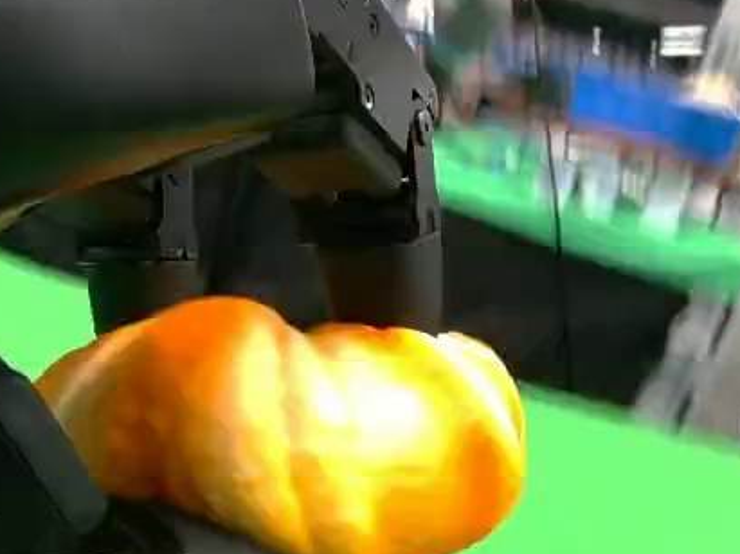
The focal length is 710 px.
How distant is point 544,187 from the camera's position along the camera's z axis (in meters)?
1.055

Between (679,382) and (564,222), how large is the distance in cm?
32.3

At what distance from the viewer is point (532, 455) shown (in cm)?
43.7

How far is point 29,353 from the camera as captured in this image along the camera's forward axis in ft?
1.280

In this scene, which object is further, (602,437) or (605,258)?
(605,258)

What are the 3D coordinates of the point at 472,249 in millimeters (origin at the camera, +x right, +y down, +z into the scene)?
(137, -37, 968)

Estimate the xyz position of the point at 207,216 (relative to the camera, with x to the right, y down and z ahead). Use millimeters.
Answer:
(-214, -79, 930)

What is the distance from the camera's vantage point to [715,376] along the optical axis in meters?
1.074

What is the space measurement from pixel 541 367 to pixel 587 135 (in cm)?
33.5

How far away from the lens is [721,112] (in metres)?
0.977

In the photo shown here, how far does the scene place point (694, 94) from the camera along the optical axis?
99.5cm

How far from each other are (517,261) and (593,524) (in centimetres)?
63.4

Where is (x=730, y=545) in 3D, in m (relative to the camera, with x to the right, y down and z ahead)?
(0.197, 0.148, 0.392)

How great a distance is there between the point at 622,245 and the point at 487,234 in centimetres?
19.0

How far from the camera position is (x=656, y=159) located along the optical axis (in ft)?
3.297

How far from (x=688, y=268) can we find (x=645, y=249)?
70 millimetres

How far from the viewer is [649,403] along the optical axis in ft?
3.577

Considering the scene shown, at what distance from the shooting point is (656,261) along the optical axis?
1.001 metres

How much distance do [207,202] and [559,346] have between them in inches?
21.03
